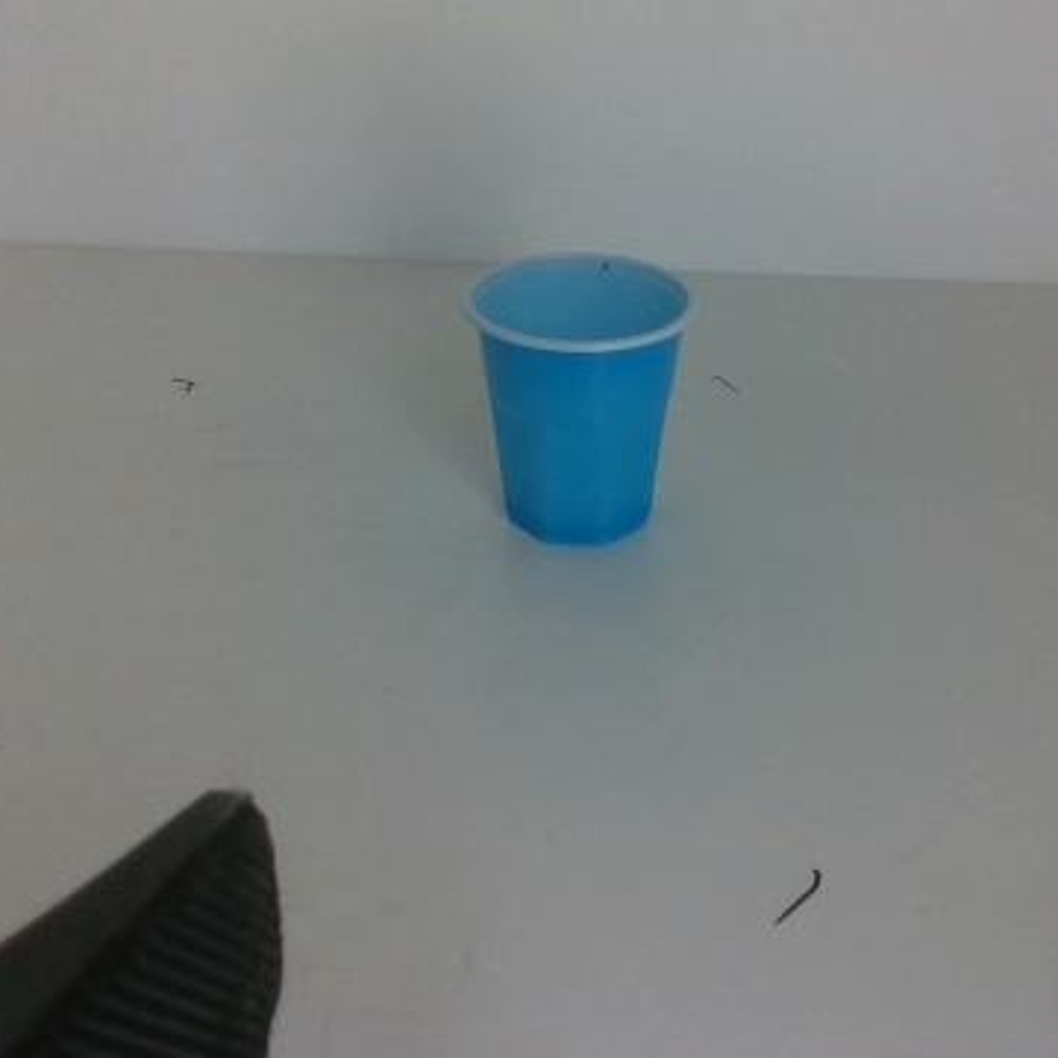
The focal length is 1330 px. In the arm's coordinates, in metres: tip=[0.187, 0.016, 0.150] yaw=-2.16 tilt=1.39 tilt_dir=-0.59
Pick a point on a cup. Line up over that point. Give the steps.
Cup: pixel (580, 398)
Spot straight below the gripper: below the picture
Error right in the picture ≈ -0.018 m
Error up in the picture ≈ 0.270 m
Picture right, in the arm's axes = (cos(yaw), sin(yaw)) = (cos(-2.16), sin(-2.16)) = (-0.556, -0.831)
Picture up, in the arm's axes = (-sin(yaw), cos(yaw)) = (0.831, -0.556)
Move = error right × picture right + error up × picture up = -0.018 × (-0.556, -0.831) + 0.270 × (0.831, -0.556) = (0.234, -0.135) m
Goal = tip + move = (0.187, 0.016) + (0.234, -0.135) = (0.421, -0.119) m
Distance to move = √(0.234² + (-0.135)²) = 0.270 m
Lined up to begin with (within 0.02 m)? 0.270 ≥ 0.02, so no
